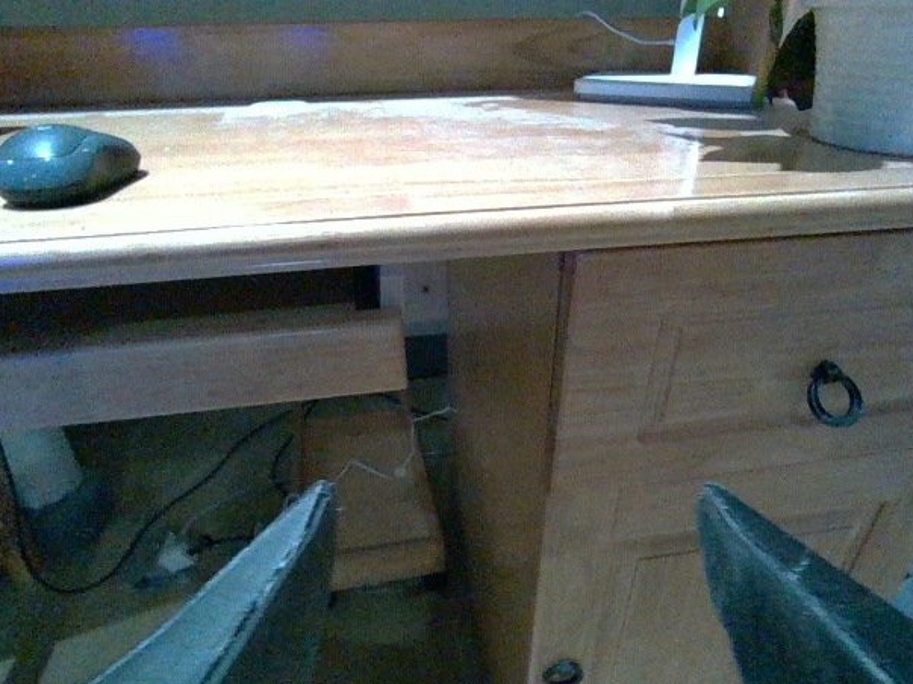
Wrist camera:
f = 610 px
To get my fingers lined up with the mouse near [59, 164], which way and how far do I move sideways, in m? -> 0.219 to the left
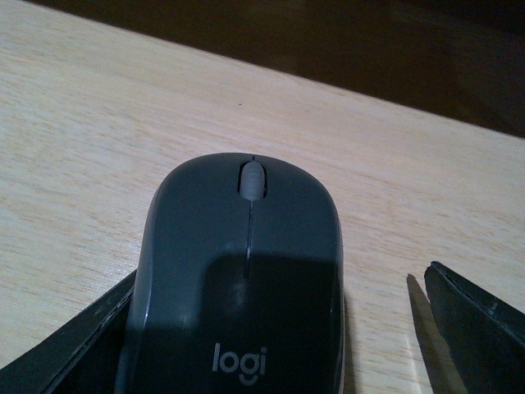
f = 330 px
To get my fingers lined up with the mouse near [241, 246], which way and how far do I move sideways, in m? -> 0.013 to the left
